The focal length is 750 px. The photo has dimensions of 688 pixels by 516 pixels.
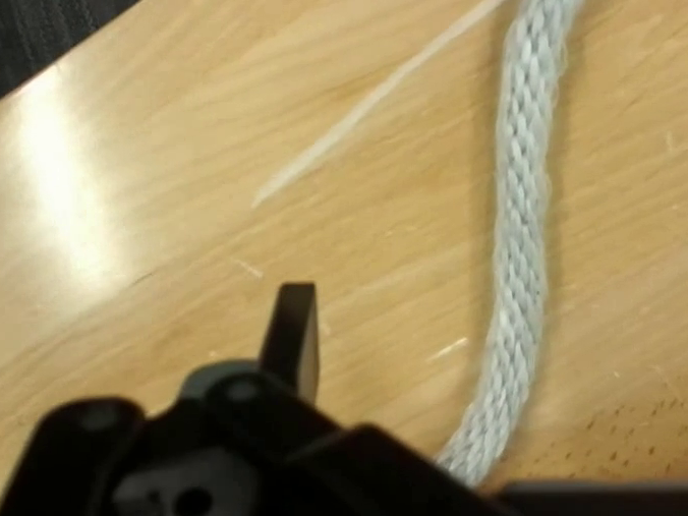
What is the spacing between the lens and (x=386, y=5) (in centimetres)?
24.4

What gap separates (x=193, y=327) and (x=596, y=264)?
0.473ft

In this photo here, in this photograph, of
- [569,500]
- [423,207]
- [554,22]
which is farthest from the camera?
[423,207]

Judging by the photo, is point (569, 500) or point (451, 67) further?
point (451, 67)

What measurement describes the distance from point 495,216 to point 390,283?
0.141 feet

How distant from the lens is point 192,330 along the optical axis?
274 mm

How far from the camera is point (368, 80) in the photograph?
9.79 inches

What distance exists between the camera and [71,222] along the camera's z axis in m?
0.27

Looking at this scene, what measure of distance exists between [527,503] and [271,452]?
33 millimetres

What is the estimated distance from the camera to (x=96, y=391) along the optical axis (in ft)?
0.93

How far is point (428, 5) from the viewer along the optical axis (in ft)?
0.80

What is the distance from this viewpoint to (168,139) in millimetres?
263

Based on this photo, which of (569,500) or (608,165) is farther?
(608,165)

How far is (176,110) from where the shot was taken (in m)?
0.26

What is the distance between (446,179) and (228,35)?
0.09 meters

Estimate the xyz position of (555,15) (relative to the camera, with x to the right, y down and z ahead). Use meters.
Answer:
(0.066, -0.076, 0.233)

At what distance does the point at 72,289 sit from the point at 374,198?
0.377 ft

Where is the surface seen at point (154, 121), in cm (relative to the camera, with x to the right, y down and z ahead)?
(-6.4, -4.6, 26.2)

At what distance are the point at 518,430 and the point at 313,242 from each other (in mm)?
101

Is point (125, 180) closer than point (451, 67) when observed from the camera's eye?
No

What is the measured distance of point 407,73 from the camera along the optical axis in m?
0.25

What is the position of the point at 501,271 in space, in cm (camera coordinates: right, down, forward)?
(5.4, 0.5, 25.3)

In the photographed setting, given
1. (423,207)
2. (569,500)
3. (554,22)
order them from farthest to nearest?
(423,207)
(554,22)
(569,500)
